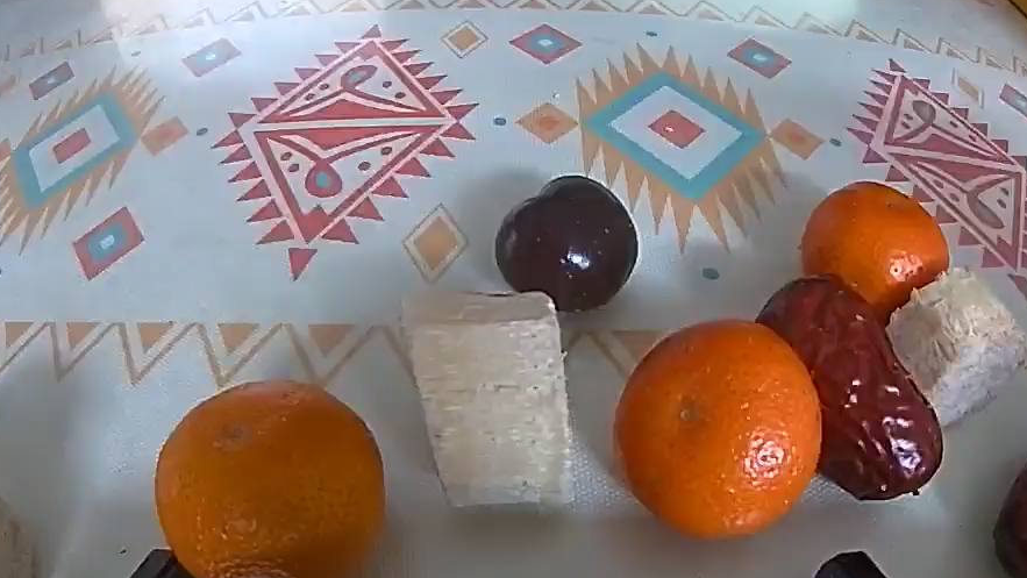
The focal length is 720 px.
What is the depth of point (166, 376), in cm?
14.0
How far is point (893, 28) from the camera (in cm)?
23.8
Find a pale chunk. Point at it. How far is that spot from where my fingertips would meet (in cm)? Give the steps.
Where the fingertips would meet: pixel (509, 535), depth ≈ 13.1 cm
Pale chunk: pixel (484, 355), depth ≈ 10.3 cm
Forward = object depth - fingertip depth = 10.3 - 13.1 = -2.8 cm
Right of the fingertips ≈ -0.4 cm
Down from the fingertips ≈ -3.4 cm
Distance = √(forward² + right² + down²) = √((-2.8)² + (-0.4)² + (-3.4)²) = 4.4 cm
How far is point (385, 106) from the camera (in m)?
0.19
